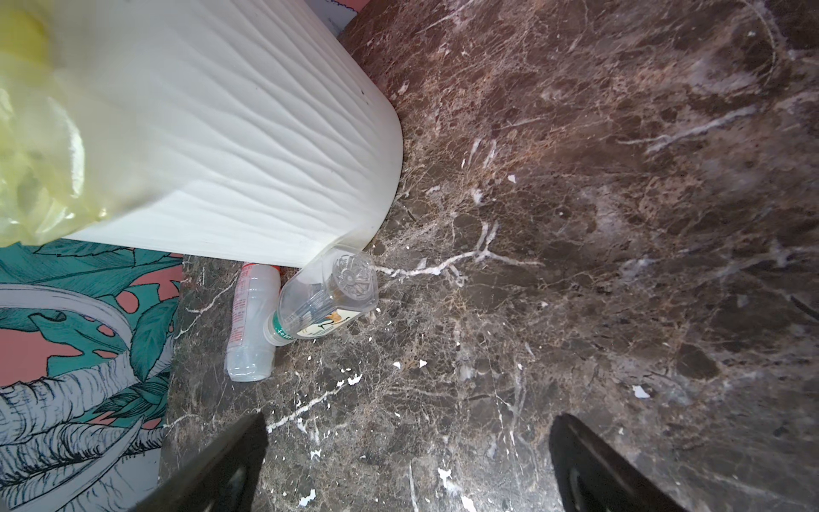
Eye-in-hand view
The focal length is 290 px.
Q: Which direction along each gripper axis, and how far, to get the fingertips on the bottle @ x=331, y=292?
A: Left by 6.6 cm, down by 4.5 cm, forward by 14.9 cm.
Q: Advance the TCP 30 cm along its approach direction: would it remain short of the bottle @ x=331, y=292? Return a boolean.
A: False
